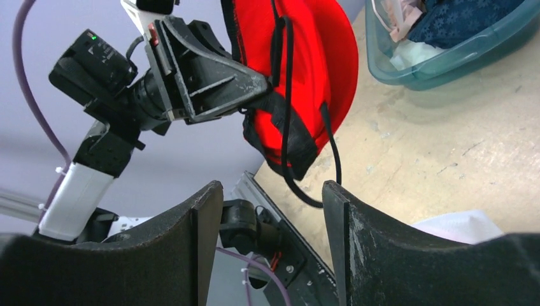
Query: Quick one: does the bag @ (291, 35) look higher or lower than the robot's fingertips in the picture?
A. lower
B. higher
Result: B
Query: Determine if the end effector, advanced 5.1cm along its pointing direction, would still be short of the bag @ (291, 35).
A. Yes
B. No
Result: A
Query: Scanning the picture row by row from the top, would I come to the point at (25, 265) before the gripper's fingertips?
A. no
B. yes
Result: A
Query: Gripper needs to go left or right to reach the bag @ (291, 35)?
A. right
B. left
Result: A
